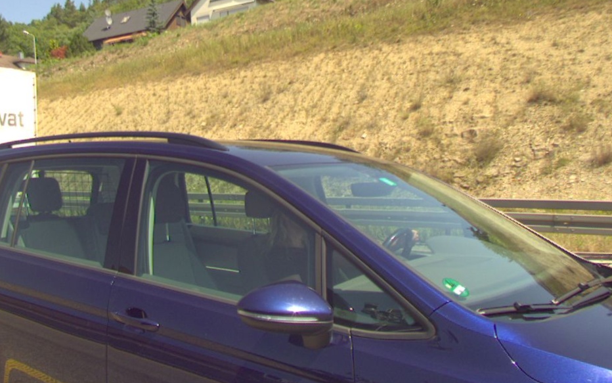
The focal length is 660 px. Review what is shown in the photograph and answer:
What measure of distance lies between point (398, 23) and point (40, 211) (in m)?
24.3

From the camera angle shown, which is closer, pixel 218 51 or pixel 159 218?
pixel 159 218

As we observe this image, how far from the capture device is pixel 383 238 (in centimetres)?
352

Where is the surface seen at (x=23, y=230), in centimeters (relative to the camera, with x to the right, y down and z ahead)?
(-189, 26, 418)

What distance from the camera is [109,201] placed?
8.81 ft

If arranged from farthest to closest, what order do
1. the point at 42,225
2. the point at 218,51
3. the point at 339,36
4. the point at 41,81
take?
the point at 218,51
the point at 339,36
the point at 41,81
the point at 42,225

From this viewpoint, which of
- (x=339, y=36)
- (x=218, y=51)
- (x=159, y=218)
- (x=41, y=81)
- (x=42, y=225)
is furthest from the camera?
(x=218, y=51)

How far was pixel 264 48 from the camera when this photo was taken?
3007cm

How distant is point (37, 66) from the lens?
10767 mm

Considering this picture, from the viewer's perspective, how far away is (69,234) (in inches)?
179

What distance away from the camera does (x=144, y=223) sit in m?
4.03

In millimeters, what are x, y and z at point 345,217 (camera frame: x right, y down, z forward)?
(197, 128, 3554)

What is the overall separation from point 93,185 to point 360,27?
85.1ft

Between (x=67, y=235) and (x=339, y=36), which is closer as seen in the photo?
(x=67, y=235)

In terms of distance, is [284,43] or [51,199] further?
[284,43]

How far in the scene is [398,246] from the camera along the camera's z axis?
3.57 metres

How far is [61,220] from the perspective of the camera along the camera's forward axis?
14.8 feet

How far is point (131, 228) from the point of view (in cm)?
389

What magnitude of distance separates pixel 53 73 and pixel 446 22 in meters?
17.9

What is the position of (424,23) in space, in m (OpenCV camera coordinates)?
(4.42, -6.24, 26.07)

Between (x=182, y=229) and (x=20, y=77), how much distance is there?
7971 millimetres

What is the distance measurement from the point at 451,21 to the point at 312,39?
598 centimetres

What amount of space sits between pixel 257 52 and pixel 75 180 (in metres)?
28.0
